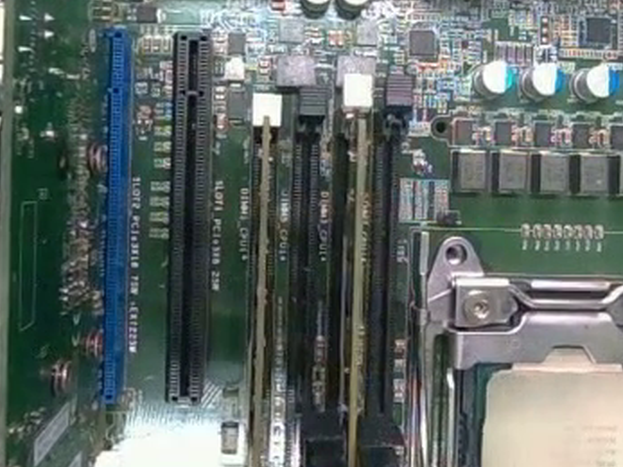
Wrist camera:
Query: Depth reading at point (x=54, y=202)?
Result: Roughly 0.128 m from the viewpoint.
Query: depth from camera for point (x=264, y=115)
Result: It's 0.158 m away.
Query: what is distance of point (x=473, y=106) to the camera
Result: Estimated at 0.181 m.
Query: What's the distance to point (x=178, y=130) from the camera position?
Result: Approximately 0.169 m.
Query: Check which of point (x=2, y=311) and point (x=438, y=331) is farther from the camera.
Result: Probably point (x=438, y=331).
